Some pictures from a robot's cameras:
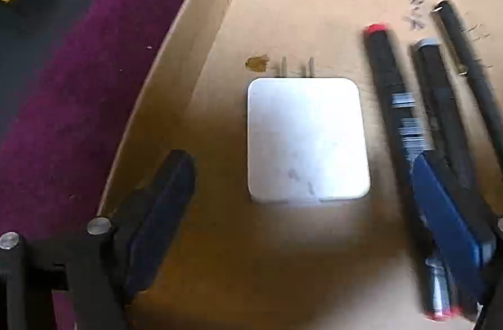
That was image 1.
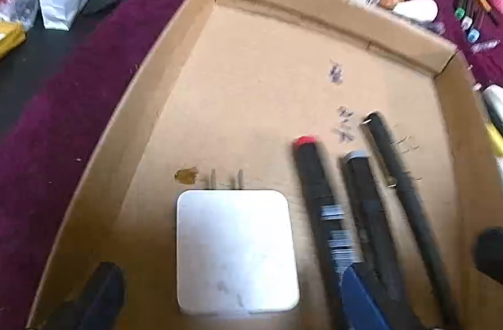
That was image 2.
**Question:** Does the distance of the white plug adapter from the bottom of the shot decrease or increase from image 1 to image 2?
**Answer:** decrease

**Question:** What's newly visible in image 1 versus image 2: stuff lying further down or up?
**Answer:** down

